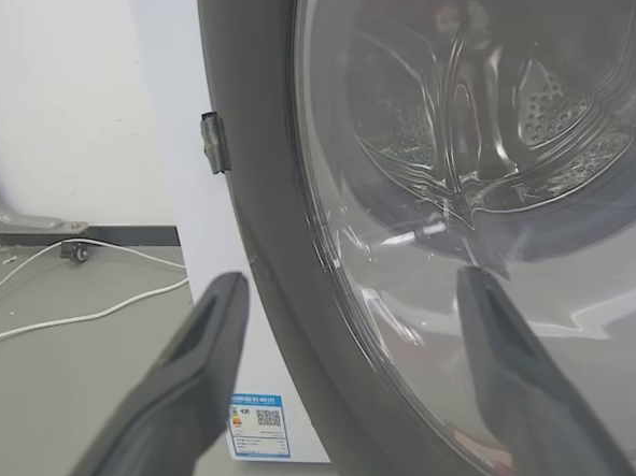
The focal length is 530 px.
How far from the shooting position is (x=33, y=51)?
1.05 meters

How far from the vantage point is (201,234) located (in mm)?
498

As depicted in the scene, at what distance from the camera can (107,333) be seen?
97.6 centimetres

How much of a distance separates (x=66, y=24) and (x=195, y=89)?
75.4 centimetres

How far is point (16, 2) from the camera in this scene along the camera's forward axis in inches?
39.90

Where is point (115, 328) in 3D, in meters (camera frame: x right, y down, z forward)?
(-0.364, 0.164, 0.991)

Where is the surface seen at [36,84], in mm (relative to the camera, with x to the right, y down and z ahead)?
(-549, -301, 1088)

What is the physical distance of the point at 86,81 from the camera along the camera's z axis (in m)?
1.07

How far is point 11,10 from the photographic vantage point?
102.1 centimetres

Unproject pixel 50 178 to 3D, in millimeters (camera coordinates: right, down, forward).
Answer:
(-572, -127, 1191)

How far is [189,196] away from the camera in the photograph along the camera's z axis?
478 mm

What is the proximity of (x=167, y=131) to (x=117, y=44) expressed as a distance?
67.8 centimetres

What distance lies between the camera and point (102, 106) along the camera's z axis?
3.580 ft

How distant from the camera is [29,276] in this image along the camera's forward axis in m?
1.18

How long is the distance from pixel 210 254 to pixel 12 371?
1.994 feet
